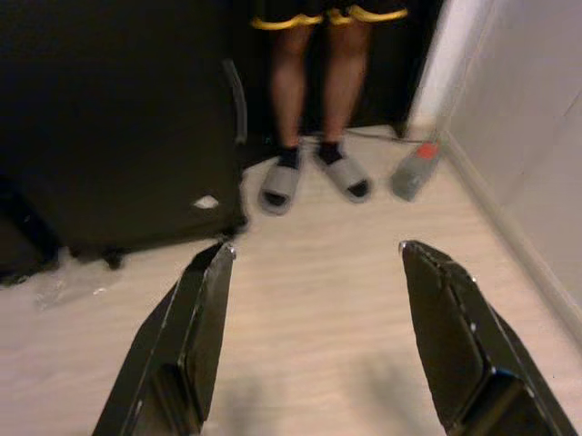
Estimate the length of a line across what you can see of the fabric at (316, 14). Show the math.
Actual size ≈ 35.8 cm
Edge pixels: (255, 14), (406, 14)
Size in the image = 406 - 255 = 151 px
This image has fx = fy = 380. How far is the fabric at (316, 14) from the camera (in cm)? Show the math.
Depth = focal length · actual size / size in the image = 380 · 35.8 / 151 = 90.1 cm
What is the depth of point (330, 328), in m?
0.945
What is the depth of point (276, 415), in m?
0.830
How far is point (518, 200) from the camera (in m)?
1.036
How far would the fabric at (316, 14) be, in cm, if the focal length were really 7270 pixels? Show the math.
Depth = focal length · actual size / size in the image = 7270 · 35.8 / 151 = 1723.6 cm
